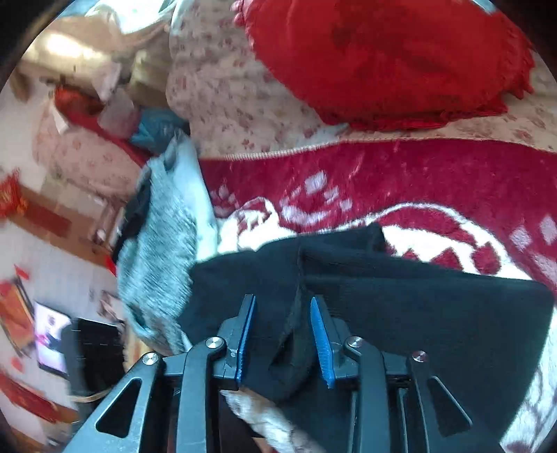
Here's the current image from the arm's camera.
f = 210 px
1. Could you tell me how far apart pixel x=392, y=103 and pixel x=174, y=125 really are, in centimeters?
The estimated distance from pixel x=174, y=125 to pixel x=392, y=103 is 94.0 cm.
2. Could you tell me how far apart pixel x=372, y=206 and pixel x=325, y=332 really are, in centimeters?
The estimated distance from pixel x=325, y=332 to pixel x=372, y=206 is 13.2 cm.
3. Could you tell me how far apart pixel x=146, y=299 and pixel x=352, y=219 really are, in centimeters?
The estimated distance from pixel x=352, y=219 to pixel x=146, y=299 is 39.1 cm.
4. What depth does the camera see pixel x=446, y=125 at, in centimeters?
Pixel x=446, y=125 is at a depth of 16.8 cm.
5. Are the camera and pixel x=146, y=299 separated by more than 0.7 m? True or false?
False.
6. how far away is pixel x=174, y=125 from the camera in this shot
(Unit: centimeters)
In camera coordinates, pixel x=174, y=125 has a depth of 78.8 cm.
